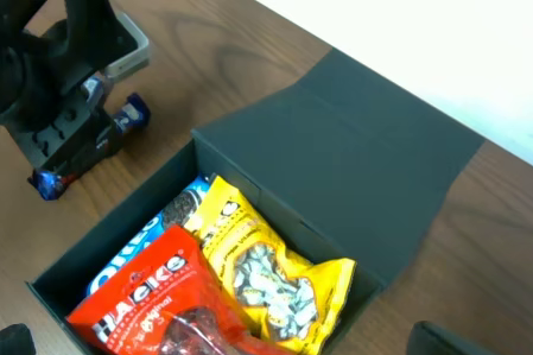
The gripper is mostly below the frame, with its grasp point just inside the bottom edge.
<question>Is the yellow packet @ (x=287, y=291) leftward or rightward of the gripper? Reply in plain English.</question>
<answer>Relative to the gripper, the yellow packet @ (x=287, y=291) is on the right.</answer>
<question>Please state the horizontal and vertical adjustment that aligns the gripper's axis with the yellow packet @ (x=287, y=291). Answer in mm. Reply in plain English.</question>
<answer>The alignment correction needed for the yellow packet @ (x=287, y=291) in the gripper's own frame is 57 millimetres right and 113 millimetres down.</answer>
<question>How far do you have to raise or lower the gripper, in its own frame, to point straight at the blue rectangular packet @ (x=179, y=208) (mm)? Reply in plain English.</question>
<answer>The up/down offset of the blue rectangular packet @ (x=179, y=208) from the tool axis, in the end effector's frame, is 69 millimetres down.</answer>
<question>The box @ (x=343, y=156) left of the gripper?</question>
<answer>no</answer>
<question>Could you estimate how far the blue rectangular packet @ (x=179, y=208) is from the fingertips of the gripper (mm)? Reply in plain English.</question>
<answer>From the end effector fingertips to the blue rectangular packet @ (x=179, y=208) it is 255 millimetres.</answer>
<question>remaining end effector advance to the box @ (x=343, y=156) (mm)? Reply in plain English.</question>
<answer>The approach-axis offset between the TCP and the box @ (x=343, y=156) is 290 millimetres.</answer>
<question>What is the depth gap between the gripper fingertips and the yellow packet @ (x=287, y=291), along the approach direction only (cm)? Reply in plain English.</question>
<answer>The fingertips would come level with the yellow packet @ (x=287, y=291) after a forward move of 18.0 centimetres.</answer>
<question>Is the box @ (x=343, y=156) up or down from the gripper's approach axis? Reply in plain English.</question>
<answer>To aim directly at the box @ (x=343, y=156), the end effector must shift, in its own frame, down.</answer>
